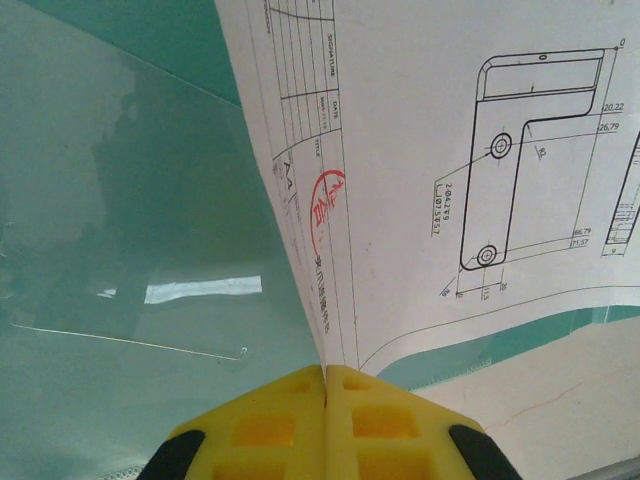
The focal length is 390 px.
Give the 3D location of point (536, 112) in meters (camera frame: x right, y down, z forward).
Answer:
(0.071, -0.042, 0.128)

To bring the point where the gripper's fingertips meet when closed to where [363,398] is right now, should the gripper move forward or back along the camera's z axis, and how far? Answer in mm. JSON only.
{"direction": "back", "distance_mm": 20}

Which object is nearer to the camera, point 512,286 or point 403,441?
point 403,441

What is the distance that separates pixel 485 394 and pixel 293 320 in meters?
0.111

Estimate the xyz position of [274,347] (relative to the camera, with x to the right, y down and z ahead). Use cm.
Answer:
(-1.6, 3.7, 13.6)

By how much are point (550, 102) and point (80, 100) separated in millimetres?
137

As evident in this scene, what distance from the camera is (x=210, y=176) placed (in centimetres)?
10.6

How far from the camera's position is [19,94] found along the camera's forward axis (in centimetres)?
8.7

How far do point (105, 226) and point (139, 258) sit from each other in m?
0.012

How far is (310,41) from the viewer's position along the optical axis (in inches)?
3.90

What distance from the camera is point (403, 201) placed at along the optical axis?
128 mm

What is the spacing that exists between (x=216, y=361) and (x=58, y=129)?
0.270ft

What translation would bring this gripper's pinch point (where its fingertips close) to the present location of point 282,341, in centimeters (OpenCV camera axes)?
(-1.5, 0.0, 4.3)

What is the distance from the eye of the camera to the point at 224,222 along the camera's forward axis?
0.112m

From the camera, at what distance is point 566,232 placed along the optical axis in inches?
6.07

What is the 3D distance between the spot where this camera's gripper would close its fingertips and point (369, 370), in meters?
0.063

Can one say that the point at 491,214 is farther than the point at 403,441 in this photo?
Yes

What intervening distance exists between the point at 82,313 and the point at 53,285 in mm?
11

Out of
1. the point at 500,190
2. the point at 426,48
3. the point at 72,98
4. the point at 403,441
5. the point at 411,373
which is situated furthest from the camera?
the point at 411,373

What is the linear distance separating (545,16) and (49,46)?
13.1cm

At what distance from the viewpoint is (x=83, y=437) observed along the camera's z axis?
0.129 m

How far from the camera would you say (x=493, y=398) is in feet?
0.615

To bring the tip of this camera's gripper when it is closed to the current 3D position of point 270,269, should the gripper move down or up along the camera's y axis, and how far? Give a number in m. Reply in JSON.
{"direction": "up", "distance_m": 0.025}

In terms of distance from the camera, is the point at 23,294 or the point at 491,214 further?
the point at 491,214

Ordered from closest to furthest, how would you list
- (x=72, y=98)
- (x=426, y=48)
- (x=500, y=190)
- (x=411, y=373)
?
(x=72, y=98)
(x=426, y=48)
(x=500, y=190)
(x=411, y=373)

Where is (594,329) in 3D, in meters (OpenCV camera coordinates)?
(0.132, 0.044, 0.188)

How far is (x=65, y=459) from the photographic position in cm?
13.1
